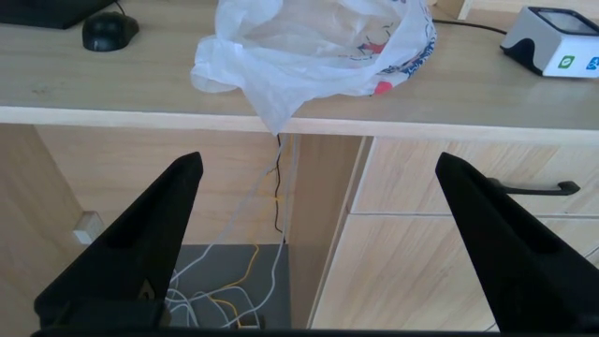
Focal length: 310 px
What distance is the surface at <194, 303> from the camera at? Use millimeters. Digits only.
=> 1026
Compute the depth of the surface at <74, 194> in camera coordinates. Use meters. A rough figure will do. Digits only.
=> 0.96
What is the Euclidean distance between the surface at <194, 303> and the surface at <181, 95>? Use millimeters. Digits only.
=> 925
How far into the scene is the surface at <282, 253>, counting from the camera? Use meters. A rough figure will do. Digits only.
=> 1.16
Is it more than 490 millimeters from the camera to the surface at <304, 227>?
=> Yep
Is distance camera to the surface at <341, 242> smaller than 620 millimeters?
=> Yep
